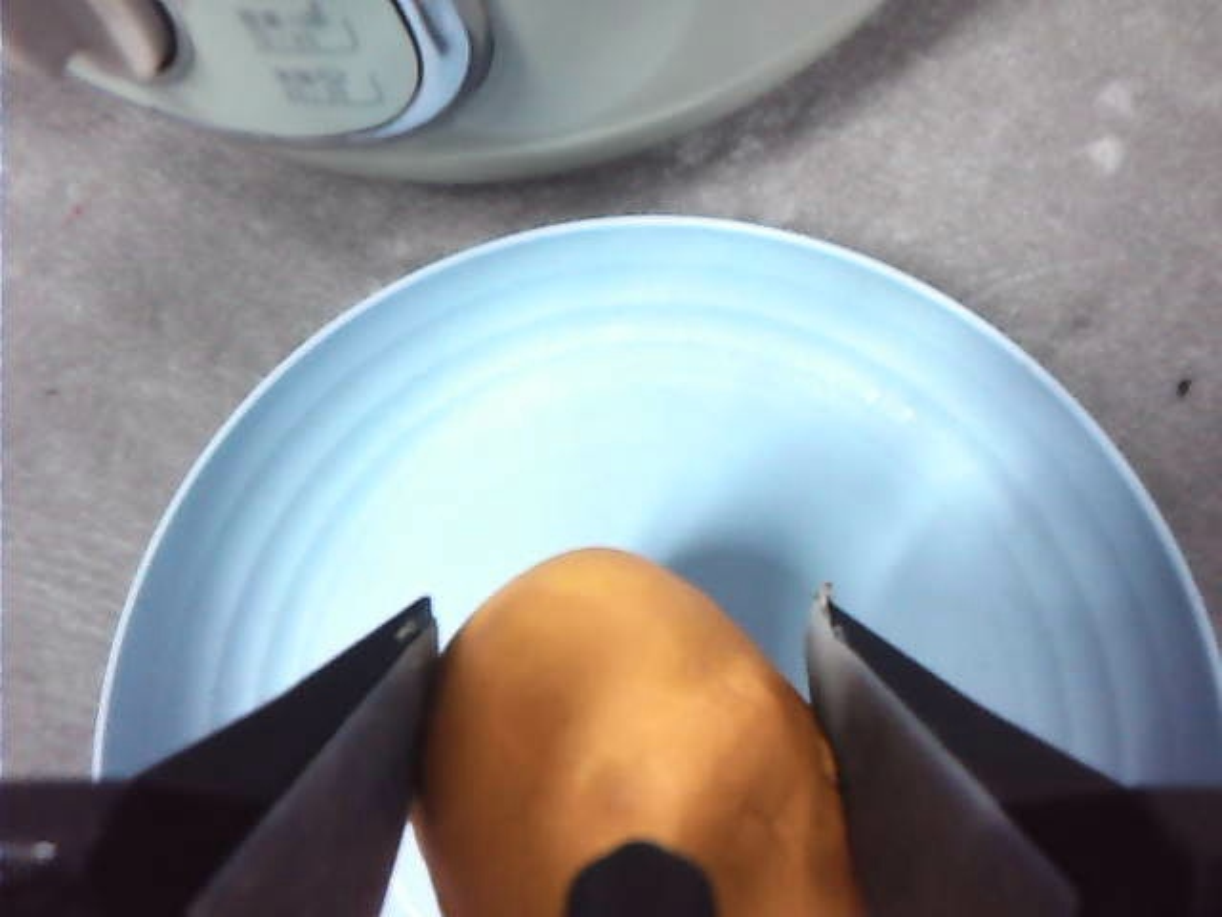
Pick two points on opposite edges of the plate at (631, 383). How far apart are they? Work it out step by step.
Actual span ≈ 18.3 cm
Edge pixels: (173, 496), (1149, 500)
Span in pixels = sqrt((1149 - 173)^2 + (500 - 496)^2) = 976 px
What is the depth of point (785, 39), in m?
0.165
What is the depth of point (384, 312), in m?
0.178
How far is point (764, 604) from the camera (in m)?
0.175
